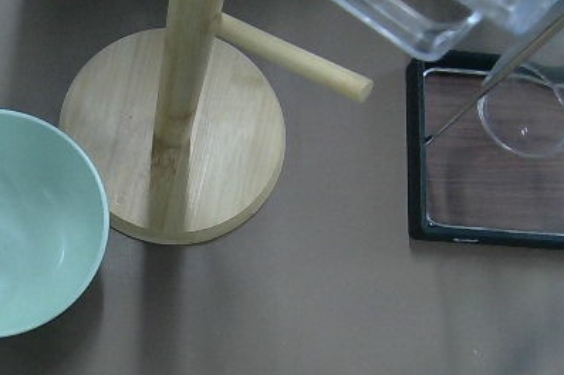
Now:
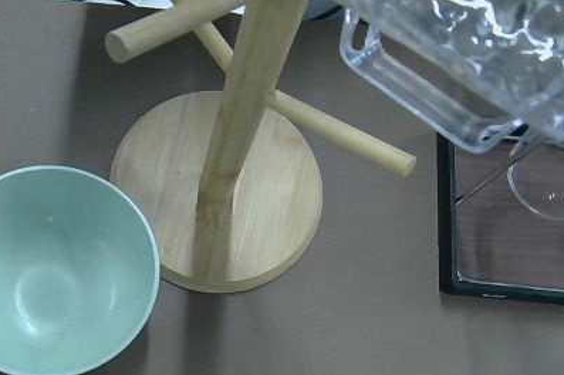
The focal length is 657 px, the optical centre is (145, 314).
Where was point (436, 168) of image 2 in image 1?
[406, 107]
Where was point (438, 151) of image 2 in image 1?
[407, 87]
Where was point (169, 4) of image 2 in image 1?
out of view
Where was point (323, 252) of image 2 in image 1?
[286, 198]
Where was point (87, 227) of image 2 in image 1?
[33, 177]
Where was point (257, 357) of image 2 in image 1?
[219, 310]
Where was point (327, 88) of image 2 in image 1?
[289, 24]
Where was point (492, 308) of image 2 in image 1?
[463, 254]
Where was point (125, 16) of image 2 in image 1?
out of view
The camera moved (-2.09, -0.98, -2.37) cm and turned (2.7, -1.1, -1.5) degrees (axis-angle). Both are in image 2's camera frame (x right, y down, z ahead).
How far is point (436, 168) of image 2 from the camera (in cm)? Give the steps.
Match in image 1: (406, 107)
Lens distortion: small
Corrected for the turn = (406, 107) rotated by (-2.7, 1.1, 1.5) degrees = (422, 146)
Disparity in y = 146 - 168 = -22 px
Pixels from centre = 146 - 314 = -168 px
Depth = (focal length · move down - pixels from centre · move ahead) / disparity = (657 · (-0.98) - (-168) · (-2.37)) / (-22) = (-643.86 - 398.16) / (-22) = -1042.02 / (-22) = 47.4 cm
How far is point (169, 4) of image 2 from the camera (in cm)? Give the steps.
Match in image 1: out of view, so can't triangulate
Estimated depth ≈ 62.0 cm
